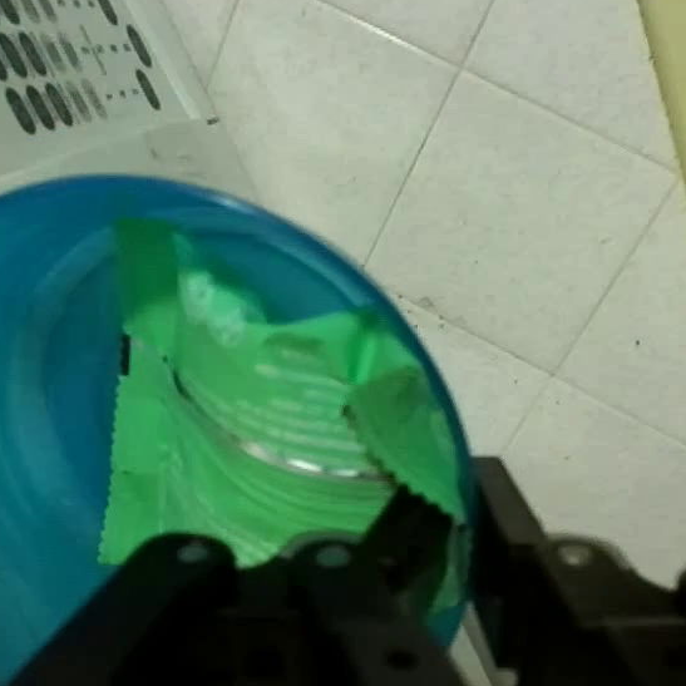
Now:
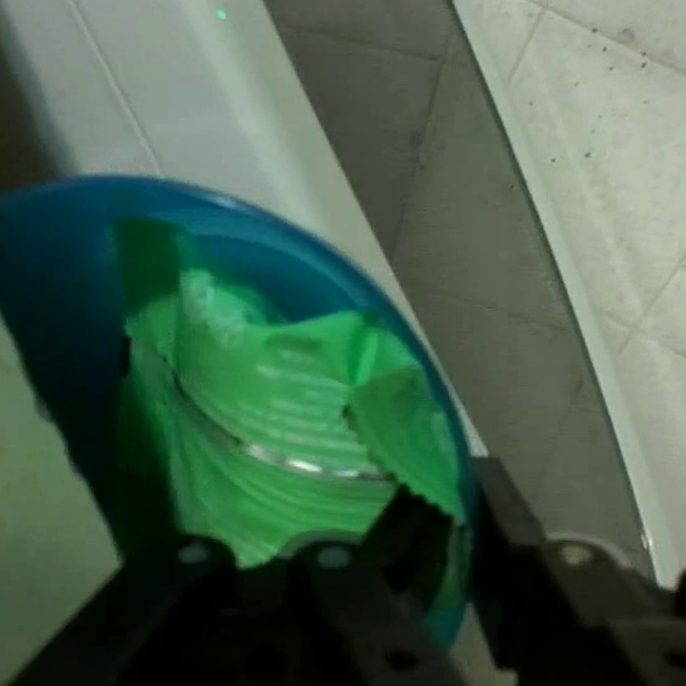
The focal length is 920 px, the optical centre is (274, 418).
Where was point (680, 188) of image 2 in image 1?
[478, 423]
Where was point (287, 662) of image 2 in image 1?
on the gripper
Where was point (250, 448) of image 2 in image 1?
moved
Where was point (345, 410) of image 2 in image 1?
moved
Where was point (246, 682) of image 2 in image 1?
on the gripper
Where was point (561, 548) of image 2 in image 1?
on the gripper
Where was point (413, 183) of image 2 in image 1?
hidden
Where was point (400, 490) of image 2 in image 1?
on the gripper
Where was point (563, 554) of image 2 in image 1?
on the gripper
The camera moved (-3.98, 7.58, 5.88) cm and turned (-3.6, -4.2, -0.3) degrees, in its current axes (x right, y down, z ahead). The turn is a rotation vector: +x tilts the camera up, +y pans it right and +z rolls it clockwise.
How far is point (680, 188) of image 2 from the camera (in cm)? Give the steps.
In image 1: (478, 423)
Lens distortion: small
With the camera's turn undone = (478, 423) rotated by (3.6, 4.2, 0.3) degrees = (551, 366)
Parallax in y = 366 - 188 = 178 px
Pixels from centre = 366 - 418 = -52 px
Depth = (focal length * move down - pixels from centre * move ahead) / parallax = (920 * 7.58 - (-52) * 5.88) / 178 = (6973.6 - (-305.76)) / 178 = 7279.36 / 178 = 40.9 cm
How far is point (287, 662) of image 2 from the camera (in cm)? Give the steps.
In image 1: it moves with the camera, so can't triangulate
Depth ≈ 11.9 cm
